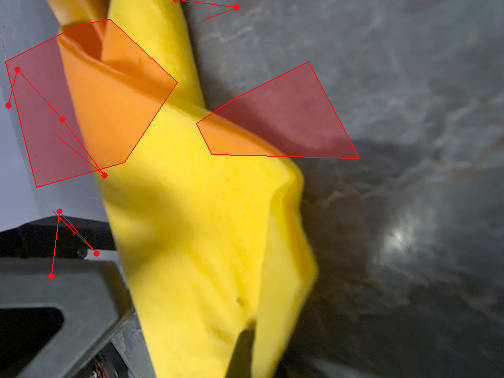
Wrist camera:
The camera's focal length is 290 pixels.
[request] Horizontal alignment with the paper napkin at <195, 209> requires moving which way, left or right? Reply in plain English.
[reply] To grasp the paper napkin at <195, 209>, the jaws have to slide left.
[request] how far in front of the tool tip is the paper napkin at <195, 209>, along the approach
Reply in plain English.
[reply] Depth-wise, along the approach, the paper napkin at <195, 209> lies in front of the fingers by 13 millimetres.
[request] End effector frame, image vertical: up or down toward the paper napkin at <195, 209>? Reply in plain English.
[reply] For the jaws to point directly at the paper napkin at <195, 209>, the camera frame direction is up.
